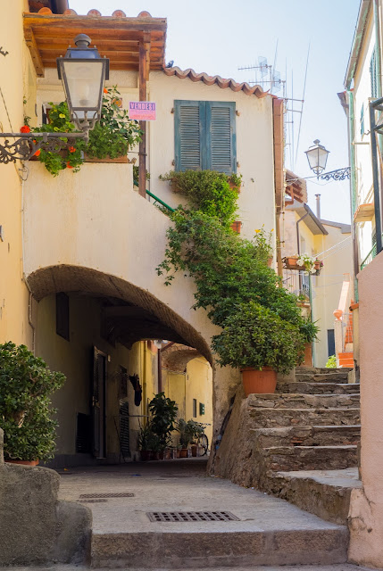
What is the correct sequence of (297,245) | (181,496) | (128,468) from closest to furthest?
(181,496) < (128,468) < (297,245)

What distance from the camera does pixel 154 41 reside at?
1181 centimetres

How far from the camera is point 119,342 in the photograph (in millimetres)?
18188

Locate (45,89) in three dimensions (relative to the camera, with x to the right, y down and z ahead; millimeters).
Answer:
(-2401, -3233, 12375)

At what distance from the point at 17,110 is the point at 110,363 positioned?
8.41 m

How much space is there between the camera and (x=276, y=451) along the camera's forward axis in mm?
7117

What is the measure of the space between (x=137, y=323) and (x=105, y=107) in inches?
284

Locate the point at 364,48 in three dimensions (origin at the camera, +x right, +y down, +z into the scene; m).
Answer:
(3.31, -4.53, 14.34)

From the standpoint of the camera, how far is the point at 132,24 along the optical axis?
11.1 meters

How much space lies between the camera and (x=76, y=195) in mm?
10453

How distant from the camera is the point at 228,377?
10477 mm

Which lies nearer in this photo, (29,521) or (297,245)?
(29,521)

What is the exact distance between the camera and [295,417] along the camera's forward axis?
8.46 metres

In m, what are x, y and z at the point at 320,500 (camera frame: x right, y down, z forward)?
(0.85, 1.42, 4.95)

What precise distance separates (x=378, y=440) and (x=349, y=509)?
46 centimetres

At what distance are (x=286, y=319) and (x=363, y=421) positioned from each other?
556cm

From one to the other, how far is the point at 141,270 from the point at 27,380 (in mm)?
3917

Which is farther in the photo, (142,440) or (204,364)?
(204,364)

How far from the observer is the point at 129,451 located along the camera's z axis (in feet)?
59.5

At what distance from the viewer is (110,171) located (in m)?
10.5

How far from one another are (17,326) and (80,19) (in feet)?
15.4

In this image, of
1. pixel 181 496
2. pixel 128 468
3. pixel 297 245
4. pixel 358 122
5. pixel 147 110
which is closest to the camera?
pixel 181 496
